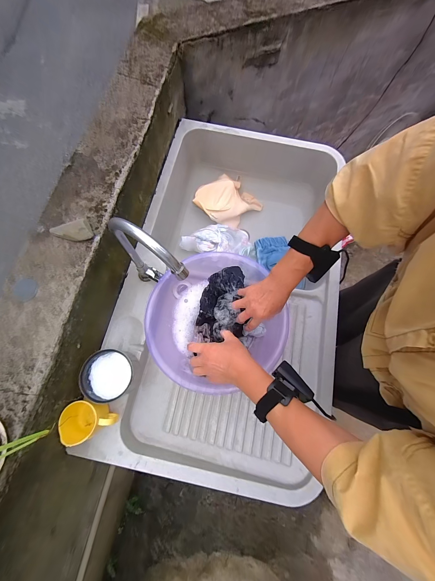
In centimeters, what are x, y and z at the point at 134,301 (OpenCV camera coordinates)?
(-21.5, 2.7, 59.2)

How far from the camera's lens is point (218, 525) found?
102.8cm

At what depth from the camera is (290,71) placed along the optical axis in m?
0.90

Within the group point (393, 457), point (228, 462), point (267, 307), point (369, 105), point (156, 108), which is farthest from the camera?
point (369, 105)

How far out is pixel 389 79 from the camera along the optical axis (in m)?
1.13

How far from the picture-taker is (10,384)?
38.7 cm

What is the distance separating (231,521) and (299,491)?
846mm

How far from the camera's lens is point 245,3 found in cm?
73.8

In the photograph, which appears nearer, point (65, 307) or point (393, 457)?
point (393, 457)

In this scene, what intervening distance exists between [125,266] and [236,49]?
2.578 ft

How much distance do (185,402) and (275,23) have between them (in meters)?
1.18

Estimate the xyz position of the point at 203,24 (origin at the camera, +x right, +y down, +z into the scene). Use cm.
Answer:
(-4.3, -79.4, 68.6)

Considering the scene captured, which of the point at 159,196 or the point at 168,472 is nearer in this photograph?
the point at 168,472

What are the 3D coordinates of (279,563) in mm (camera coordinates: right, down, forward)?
(266, 1177, 993)

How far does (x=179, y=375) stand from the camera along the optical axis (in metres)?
0.48

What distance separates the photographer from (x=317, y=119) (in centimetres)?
118.4

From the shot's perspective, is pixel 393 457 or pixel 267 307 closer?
pixel 393 457

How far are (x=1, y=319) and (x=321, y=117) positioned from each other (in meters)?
1.53

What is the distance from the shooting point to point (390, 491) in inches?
8.61

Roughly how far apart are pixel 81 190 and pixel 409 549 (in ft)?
2.33

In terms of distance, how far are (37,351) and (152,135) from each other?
57.2cm

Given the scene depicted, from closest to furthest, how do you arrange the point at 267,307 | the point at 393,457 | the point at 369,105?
the point at 393,457 < the point at 267,307 < the point at 369,105

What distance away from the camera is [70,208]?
0.49 meters
